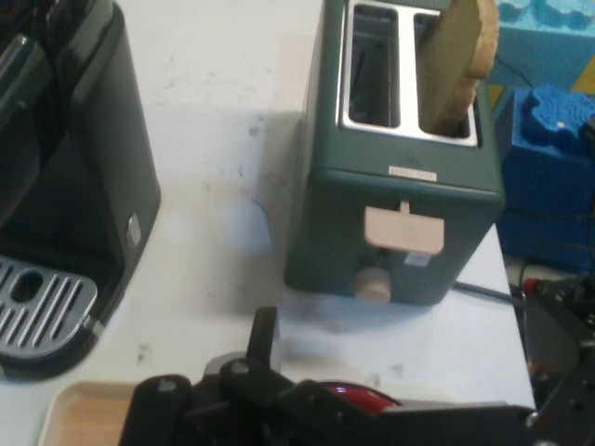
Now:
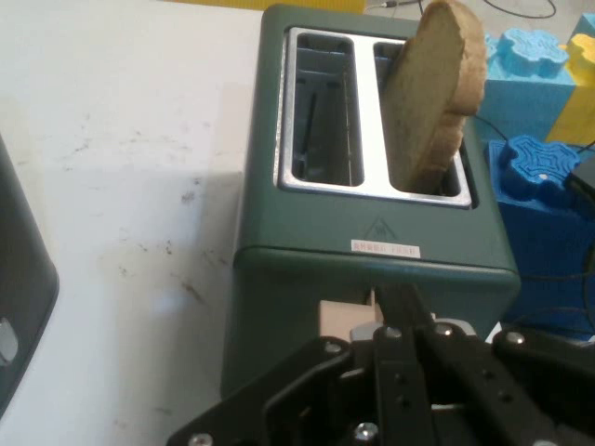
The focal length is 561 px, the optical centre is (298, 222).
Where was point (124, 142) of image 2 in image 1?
[201, 82]
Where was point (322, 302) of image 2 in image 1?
[366, 208]
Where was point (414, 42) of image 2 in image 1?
[446, 15]
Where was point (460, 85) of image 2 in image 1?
[475, 57]
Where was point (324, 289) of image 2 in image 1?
[368, 199]
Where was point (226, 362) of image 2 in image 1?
[291, 252]
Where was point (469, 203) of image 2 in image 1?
[475, 144]
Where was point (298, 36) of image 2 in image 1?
[355, 6]
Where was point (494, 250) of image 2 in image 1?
[489, 178]
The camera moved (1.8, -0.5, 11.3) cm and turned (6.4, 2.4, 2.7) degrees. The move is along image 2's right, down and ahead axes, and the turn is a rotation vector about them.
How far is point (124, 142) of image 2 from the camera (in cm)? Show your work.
Match in image 1: (201, 82)
Lens distortion: small
Corrected for the turn = (201, 82) rotated by (-6.4, -2.4, -2.7) degrees = (174, 151)
Disparity in x = 174 − 124 = 50 px
Pixels from centre = 174 − 298 = -124 px
Depth = (focal length × move right − pixels from centre × move ahead) ÷ disparity = (561 × 1.8 − (-124) × 11.3) ÷ 50 = (1009.8 − (-1401.2)) ÷ 50 = 2411 ÷ 50 = 48.2 cm
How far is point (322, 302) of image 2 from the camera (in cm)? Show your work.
Match in image 1: (366, 208)
Lens distortion: small
Corrected for the turn = (366, 208) rotated by (-6.4, -2.4, -2.7) degrees = (343, 268)
Disparity in y = 268 − 302 = -34 px
Pixels from centre = 268 − 222 = 46 px
Depth = (focal length × move down − pixels from centre × move ahead) ÷ disparity = (561 × (-0.5) − 46 × 11.3) ÷ (-34) = (-280.5 − 519.8) ÷ (-34) = -800.3 ÷ (-34) = 23.5 cm
